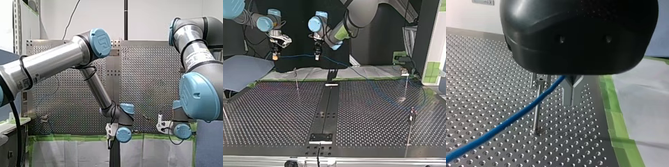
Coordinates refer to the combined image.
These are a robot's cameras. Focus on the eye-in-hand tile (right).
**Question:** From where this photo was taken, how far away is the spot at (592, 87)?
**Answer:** About 572 millimeters

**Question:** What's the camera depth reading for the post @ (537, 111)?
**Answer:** About 380 millimeters

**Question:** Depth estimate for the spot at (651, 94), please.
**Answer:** About 610 millimeters

